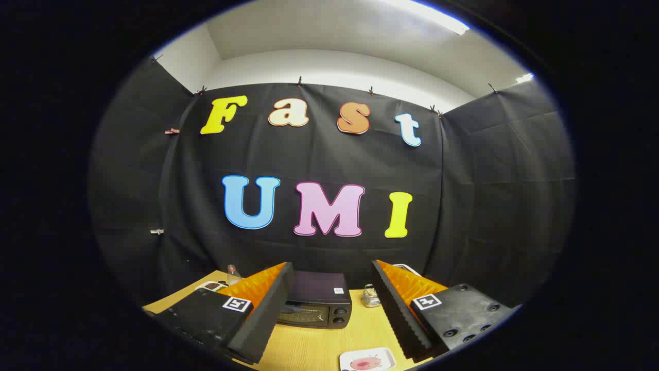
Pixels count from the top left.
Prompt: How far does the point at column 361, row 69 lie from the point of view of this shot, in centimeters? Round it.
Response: 120 centimeters or so.

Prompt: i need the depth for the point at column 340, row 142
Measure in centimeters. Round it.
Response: About 95 centimeters from the camera.

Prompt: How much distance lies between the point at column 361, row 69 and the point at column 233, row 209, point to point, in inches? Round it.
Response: The distance is about 68 inches.

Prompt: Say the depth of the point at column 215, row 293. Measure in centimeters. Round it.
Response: Depth: 6 centimeters.

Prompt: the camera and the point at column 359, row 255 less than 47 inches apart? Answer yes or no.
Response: Yes

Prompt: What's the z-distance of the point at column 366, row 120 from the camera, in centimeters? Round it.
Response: About 102 centimeters from the camera.

